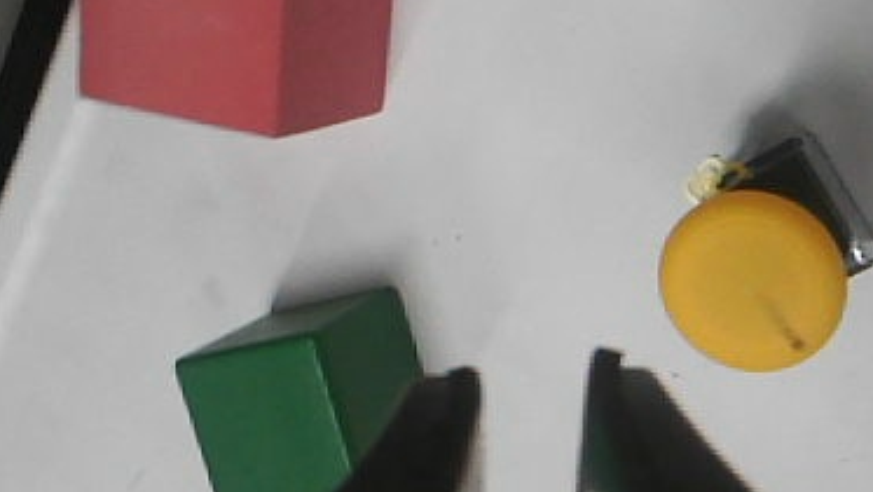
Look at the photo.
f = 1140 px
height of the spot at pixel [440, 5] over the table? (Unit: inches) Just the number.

0.0

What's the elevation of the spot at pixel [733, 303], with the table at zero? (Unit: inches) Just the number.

2.9

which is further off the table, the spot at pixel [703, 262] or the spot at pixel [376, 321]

spot at pixel [703, 262]

